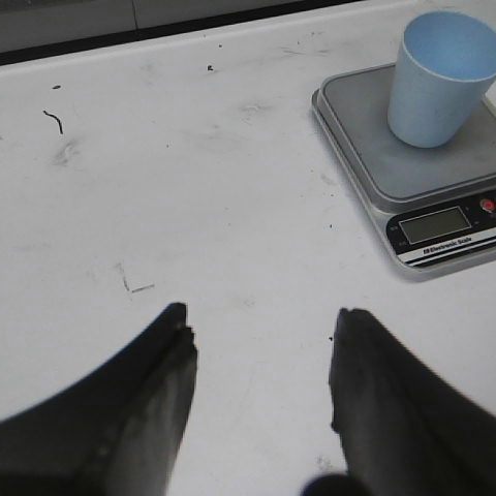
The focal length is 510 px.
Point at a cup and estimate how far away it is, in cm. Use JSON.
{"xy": [453, 56], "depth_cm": 39.5}
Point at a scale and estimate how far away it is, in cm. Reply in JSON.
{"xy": [455, 206], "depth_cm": 40.7}
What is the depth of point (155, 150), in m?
0.448
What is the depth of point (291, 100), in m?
0.491
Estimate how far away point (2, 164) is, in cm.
42.9
